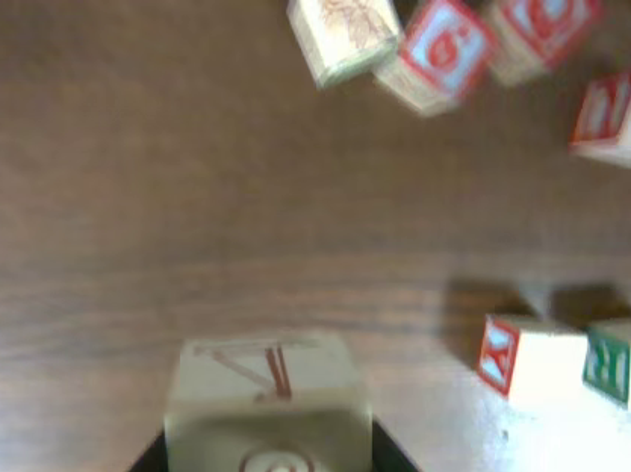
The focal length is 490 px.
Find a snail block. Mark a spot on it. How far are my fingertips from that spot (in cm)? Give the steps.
Where the fingertips would meet: at (274, 447), depth ≈ 9.5 cm
Snail block: at (268, 413), depth ≈ 8.1 cm
Ahead = object depth - fingertip depth = 8.1 - 9.5 = -1.4 cm
Right of the fingertips ≈ -0.1 cm
Down from the fingertips ≈ -1.1 cm
Straight-line distance = √(ahead² + right² + down²) = √((-1.4)² + (-0.1)² + (-1.1)²) = 1.8 cm
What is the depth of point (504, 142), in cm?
21.6
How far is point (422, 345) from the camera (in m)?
0.230
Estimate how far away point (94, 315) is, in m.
0.218
